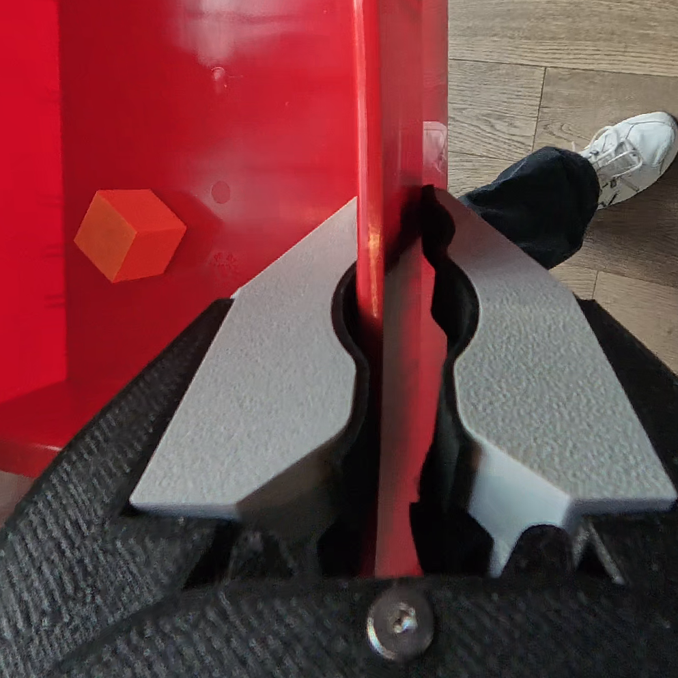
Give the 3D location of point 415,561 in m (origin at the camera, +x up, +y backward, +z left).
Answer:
(-0.054, -0.151, -0.021)

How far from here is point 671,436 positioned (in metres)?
0.070

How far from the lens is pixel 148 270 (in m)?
0.236

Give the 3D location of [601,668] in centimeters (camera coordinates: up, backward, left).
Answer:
(-2.8, -5.1, -2.3)

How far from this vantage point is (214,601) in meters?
0.059

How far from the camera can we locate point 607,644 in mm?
52

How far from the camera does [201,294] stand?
0.766ft

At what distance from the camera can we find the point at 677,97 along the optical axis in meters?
0.743

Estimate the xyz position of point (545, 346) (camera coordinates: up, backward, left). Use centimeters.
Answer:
(-0.1, -8.3, -3.3)

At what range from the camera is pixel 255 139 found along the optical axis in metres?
0.207

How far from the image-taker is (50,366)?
0.274 metres

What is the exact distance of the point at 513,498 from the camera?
70mm
